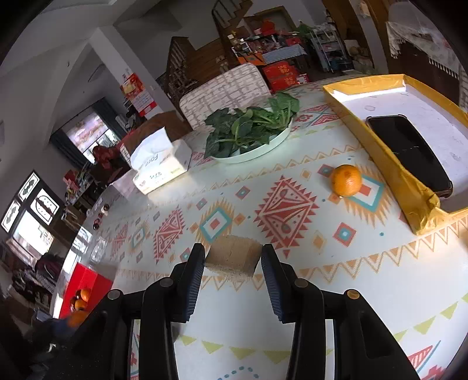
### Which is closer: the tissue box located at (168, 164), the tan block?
tan block

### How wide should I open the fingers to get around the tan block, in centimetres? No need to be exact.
3

